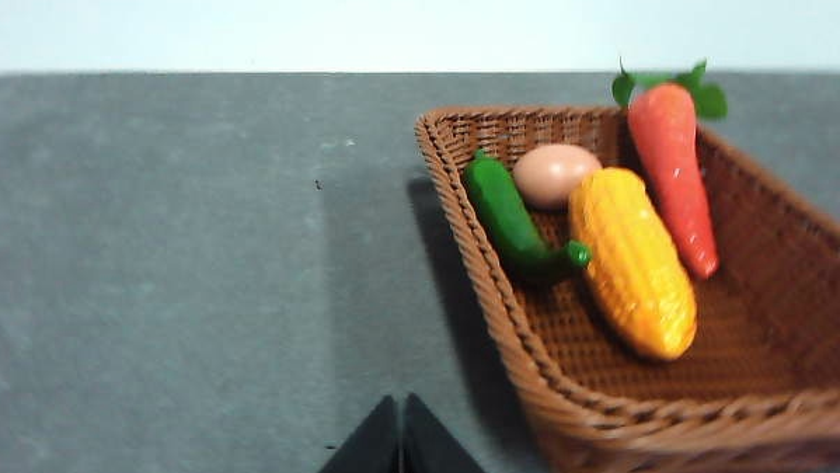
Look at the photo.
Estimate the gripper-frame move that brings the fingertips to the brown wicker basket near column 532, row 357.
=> right: 4.5 cm, down: 4.0 cm and forward: 9.4 cm
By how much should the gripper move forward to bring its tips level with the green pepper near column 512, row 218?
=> around 24.6 cm
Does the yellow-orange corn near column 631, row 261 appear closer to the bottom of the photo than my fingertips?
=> no
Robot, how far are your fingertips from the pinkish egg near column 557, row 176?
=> around 30.6 cm
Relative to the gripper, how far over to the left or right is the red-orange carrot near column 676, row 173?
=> right: 16.6 cm
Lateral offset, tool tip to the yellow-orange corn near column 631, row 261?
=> right: 10.9 cm
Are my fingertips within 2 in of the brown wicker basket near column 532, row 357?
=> no
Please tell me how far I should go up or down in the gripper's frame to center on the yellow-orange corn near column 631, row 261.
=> down: 3.7 cm
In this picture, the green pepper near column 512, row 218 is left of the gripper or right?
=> right
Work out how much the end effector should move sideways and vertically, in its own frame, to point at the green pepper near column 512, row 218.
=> right: 6.3 cm and down: 3.5 cm
